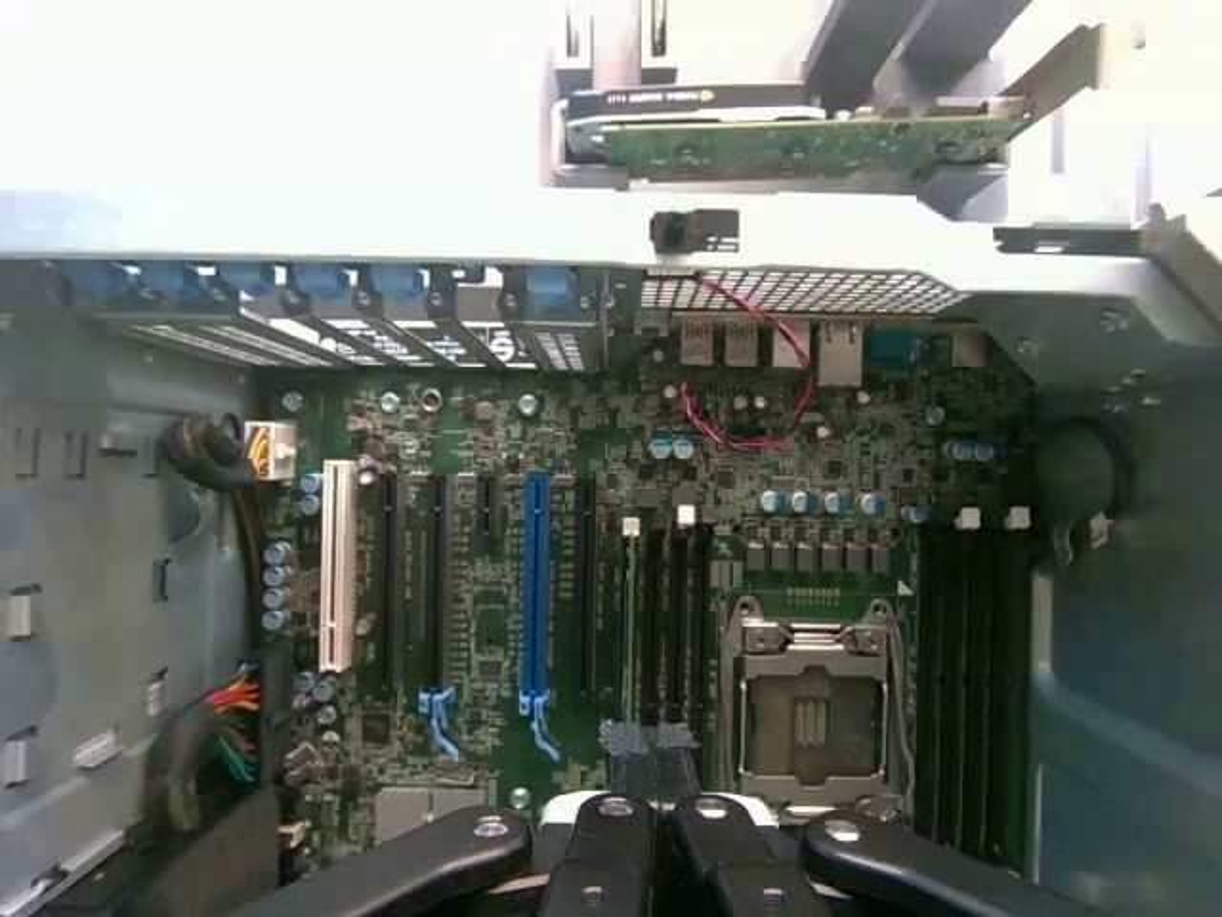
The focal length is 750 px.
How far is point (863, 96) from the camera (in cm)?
33.3
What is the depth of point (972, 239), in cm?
17.9
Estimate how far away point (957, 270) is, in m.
0.179
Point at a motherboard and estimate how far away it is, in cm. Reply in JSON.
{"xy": [527, 577], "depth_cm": 31.2}
